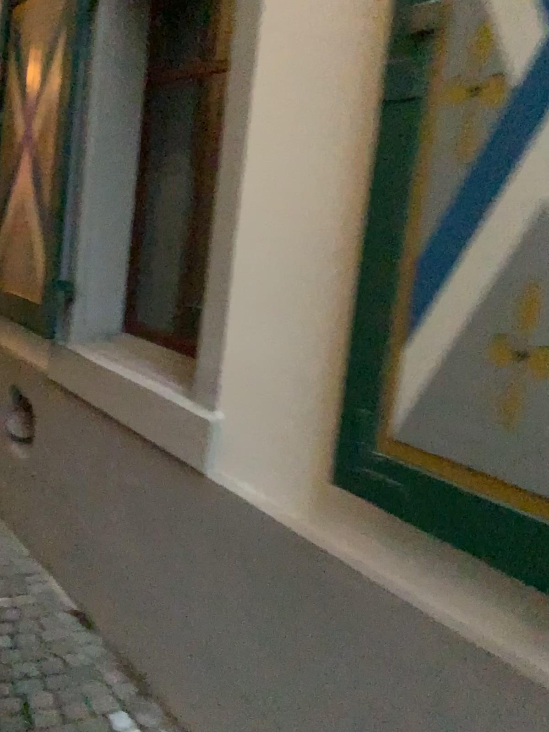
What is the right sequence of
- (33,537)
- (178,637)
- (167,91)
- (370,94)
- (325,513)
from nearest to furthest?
1. (370,94)
2. (325,513)
3. (178,637)
4. (167,91)
5. (33,537)

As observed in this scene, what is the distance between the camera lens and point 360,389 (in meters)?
1.58

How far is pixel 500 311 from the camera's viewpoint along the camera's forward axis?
46.7 inches

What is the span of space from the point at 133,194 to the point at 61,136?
401 millimetres

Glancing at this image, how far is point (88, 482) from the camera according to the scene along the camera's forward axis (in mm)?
2710

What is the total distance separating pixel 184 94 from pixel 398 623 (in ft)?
7.25

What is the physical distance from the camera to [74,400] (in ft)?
9.37

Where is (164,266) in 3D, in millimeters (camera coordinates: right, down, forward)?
(-449, -406, 2957)

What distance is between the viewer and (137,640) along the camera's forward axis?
2359mm

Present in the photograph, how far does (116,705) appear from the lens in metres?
2.15

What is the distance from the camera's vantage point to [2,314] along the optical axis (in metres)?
3.43

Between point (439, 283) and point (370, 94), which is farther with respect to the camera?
point (370, 94)

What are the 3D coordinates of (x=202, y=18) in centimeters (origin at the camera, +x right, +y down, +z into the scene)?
(-29, -141, 289)

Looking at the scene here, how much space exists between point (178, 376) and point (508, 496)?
1.44m

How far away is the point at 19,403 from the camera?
347cm

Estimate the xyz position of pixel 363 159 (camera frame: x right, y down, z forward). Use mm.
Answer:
(192, -444, 1556)

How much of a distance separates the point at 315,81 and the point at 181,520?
126cm

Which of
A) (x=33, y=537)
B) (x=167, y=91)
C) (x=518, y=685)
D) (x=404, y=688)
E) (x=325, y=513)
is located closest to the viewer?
(x=518, y=685)

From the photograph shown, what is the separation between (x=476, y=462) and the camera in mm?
1234

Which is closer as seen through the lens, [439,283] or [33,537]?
[439,283]

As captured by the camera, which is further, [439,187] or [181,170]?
[181,170]

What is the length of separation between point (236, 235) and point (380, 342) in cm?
62

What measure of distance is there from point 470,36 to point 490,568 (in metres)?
0.91
